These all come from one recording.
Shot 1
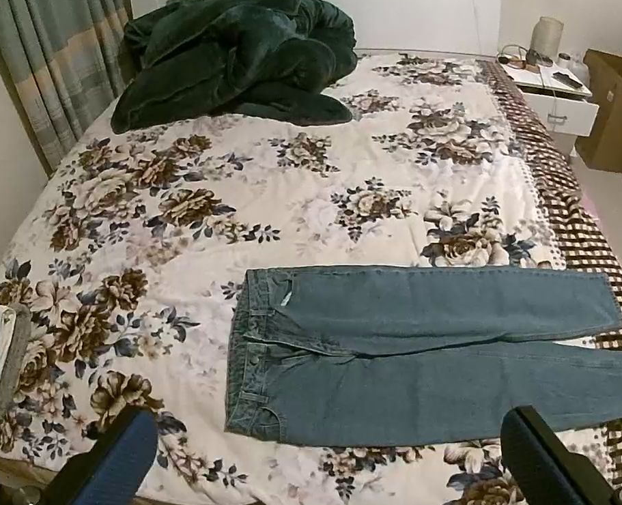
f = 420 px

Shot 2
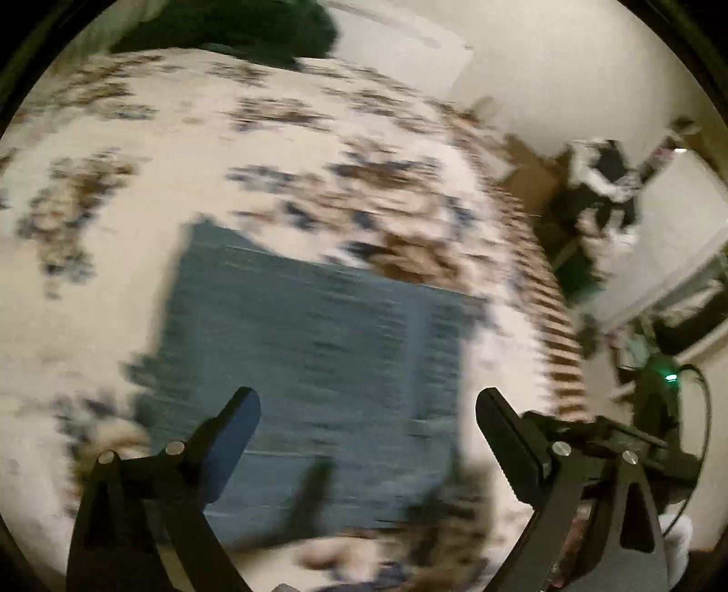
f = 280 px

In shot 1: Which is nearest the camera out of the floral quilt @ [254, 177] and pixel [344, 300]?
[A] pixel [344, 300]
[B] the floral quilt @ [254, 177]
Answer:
[A] pixel [344, 300]
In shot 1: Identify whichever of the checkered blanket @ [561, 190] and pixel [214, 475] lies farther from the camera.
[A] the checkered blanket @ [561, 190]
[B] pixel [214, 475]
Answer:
[A] the checkered blanket @ [561, 190]
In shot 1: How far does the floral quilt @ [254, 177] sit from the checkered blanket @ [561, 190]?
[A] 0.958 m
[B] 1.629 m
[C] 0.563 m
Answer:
[A] 0.958 m
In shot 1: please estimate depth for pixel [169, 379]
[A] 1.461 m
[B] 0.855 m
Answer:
[B] 0.855 m
